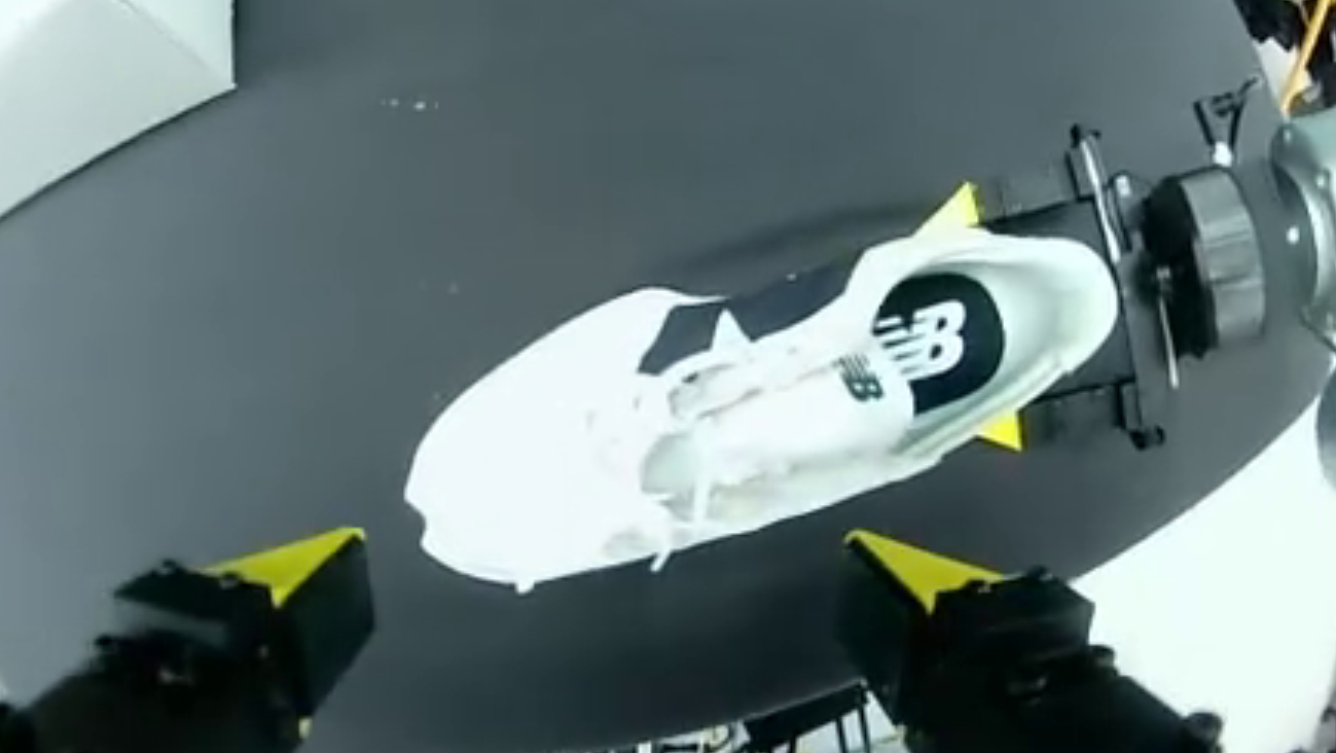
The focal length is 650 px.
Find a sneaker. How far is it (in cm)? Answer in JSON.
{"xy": [646, 439], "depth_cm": 22.4}
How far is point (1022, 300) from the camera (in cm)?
23.9
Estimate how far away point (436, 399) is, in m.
0.304
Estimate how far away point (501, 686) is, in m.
0.289
